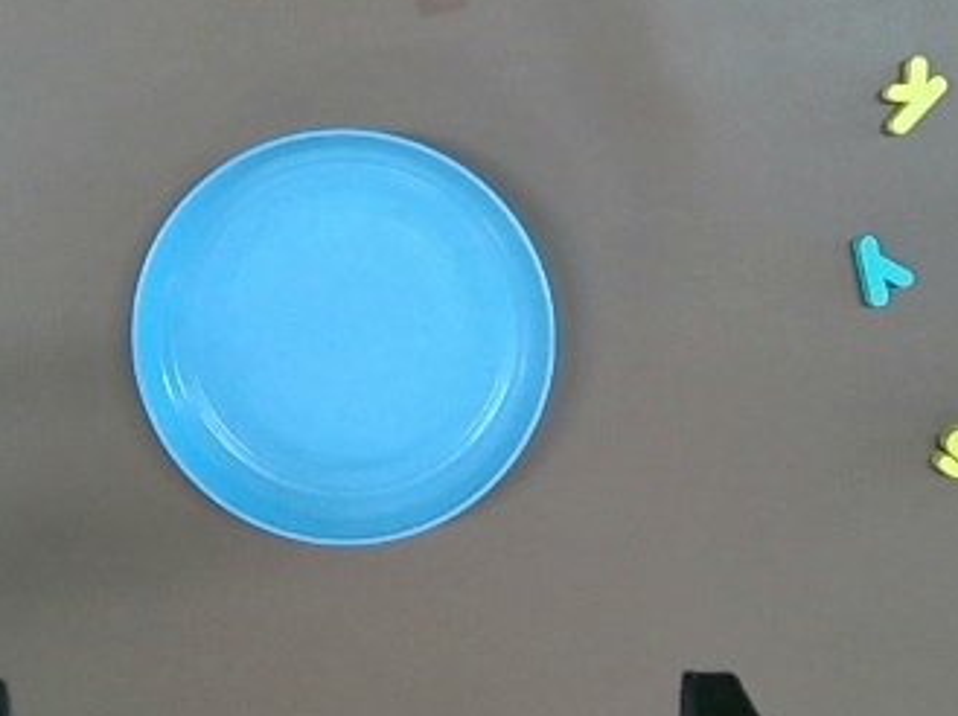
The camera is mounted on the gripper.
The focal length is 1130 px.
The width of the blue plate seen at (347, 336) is 20 cm.
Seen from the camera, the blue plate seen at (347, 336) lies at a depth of 55 cm.
